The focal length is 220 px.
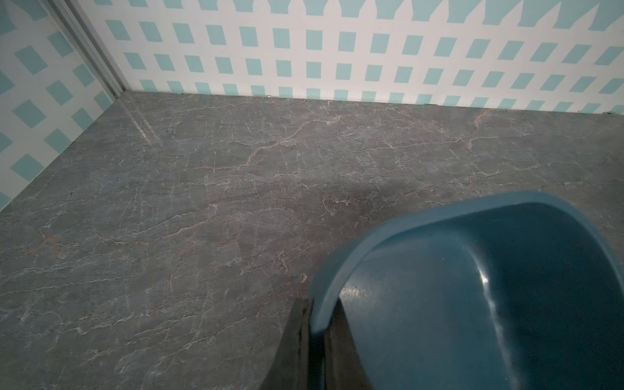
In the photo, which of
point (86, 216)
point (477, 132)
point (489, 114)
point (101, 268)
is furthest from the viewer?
point (489, 114)

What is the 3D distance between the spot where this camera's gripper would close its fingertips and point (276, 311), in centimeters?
13.5

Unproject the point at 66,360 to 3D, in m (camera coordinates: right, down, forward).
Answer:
(-0.210, 0.136, 0.185)

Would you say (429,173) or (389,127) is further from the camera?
(389,127)

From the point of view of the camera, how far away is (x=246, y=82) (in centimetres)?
45.2

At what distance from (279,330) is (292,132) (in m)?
0.271

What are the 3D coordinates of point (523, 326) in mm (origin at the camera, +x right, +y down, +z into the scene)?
(143, 87, 148)

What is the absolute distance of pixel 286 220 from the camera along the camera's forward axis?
271 mm

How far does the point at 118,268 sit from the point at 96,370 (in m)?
0.084

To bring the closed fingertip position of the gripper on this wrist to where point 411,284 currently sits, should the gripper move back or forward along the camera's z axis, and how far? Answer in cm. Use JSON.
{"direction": "forward", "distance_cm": 5.0}

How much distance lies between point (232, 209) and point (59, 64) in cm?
40.1

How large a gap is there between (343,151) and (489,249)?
228 millimetres

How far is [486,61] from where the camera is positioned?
15.77 inches

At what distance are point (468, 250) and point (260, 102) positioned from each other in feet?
1.293

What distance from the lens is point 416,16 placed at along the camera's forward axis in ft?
1.178

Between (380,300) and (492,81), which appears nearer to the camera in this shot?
(380,300)

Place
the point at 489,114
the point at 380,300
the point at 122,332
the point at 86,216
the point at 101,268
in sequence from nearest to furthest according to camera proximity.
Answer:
1. the point at 380,300
2. the point at 122,332
3. the point at 101,268
4. the point at 86,216
5. the point at 489,114

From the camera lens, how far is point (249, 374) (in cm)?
18.3

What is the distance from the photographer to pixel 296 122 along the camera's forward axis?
0.386 metres

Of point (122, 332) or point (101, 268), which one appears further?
point (101, 268)

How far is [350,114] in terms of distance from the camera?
40.6 centimetres

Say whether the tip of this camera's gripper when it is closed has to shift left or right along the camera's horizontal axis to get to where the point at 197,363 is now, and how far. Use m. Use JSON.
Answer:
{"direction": "left", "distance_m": 0.099}

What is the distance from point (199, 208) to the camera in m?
0.278

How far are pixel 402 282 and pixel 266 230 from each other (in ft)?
0.542

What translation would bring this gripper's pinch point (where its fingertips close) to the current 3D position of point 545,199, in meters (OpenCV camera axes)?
(0.114, -0.046, 0.011)

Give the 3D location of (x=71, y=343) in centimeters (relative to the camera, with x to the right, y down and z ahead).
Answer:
(-21.4, 12.7, 19.3)

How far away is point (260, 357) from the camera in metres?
0.190
